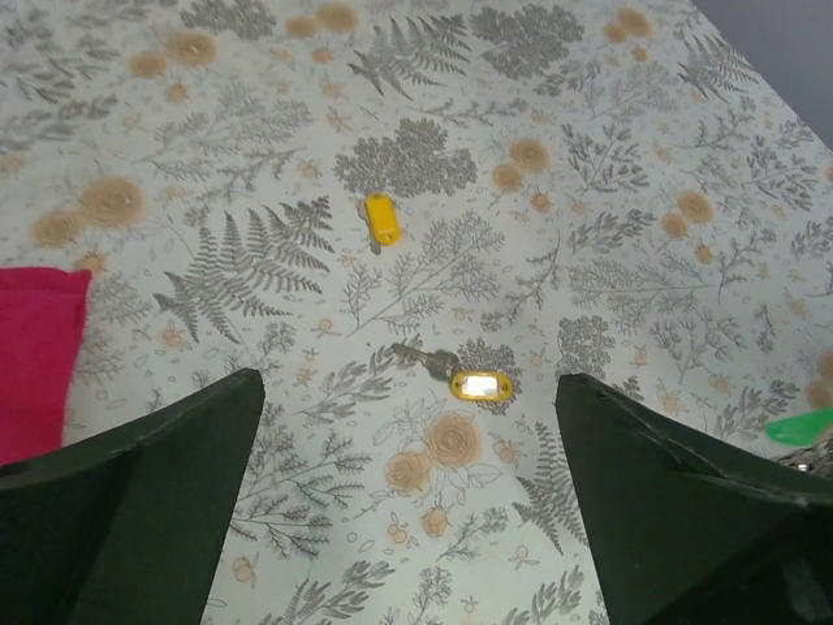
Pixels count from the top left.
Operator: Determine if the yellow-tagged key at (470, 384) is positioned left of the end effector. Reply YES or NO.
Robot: NO.
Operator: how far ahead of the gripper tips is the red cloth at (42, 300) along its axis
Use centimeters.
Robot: Around 13.5 cm to go.
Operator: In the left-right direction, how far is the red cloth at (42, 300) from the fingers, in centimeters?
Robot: About 23.8 cm left, I think.
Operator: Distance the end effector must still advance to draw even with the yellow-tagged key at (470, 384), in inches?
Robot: Around 5.0 in forward.
